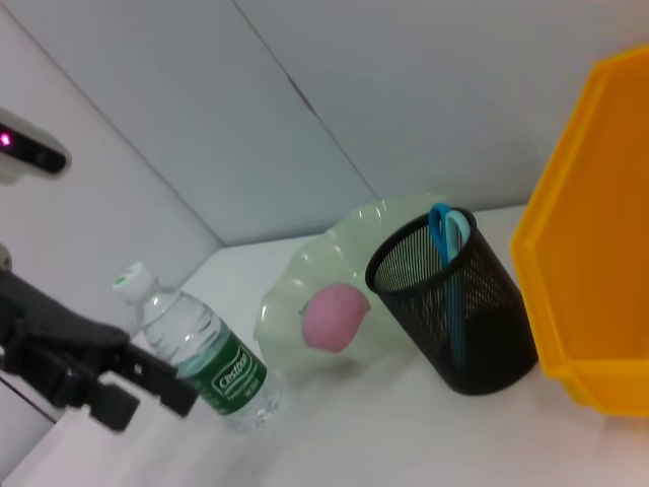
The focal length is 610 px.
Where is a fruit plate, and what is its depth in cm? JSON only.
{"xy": [337, 256], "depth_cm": 62.9}
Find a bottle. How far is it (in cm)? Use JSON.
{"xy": [188, 335], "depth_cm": 51.1}
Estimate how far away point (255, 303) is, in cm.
76.3
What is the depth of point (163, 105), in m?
0.811
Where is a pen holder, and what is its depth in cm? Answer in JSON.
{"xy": [460, 311], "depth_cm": 38.5}
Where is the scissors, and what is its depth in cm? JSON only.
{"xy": [449, 227], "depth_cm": 39.3}
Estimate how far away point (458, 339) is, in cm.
39.6
